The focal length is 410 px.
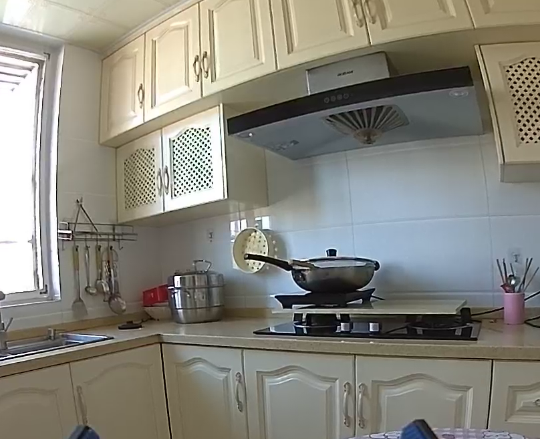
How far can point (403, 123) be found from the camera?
1467 millimetres

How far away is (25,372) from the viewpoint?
1032mm

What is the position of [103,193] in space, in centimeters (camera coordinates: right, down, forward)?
(-88.4, -17.0, 209.6)

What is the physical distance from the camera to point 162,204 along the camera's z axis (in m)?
1.973

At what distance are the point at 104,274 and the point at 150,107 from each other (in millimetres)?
881

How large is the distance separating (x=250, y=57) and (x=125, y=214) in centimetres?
106.8

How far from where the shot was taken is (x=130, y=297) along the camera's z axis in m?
2.117

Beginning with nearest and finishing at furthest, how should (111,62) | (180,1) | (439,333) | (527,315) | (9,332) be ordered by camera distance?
1. (439,333)
2. (527,315)
3. (9,332)
4. (180,1)
5. (111,62)

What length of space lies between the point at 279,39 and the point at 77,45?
124.9cm

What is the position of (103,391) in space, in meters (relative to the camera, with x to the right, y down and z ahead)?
(-0.587, 0.582, 1.270)

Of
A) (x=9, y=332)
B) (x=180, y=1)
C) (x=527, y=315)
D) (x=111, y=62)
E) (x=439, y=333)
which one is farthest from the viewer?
(x=111, y=62)

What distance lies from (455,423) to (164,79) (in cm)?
183.1

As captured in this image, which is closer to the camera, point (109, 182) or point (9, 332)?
point (9, 332)

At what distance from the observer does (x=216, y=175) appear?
5.896ft

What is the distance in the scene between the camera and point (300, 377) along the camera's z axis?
3.982 ft

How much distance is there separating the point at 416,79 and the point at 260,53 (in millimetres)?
666

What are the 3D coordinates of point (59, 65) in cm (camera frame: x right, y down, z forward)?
(-110.8, -90.8, 195.1)

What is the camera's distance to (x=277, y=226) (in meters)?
1.977

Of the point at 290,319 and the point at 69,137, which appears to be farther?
the point at 69,137

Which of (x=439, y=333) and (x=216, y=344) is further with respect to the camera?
(x=216, y=344)

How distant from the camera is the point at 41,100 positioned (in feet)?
6.329

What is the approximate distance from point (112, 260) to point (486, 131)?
188.2cm

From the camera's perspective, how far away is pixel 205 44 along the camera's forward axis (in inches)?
68.57
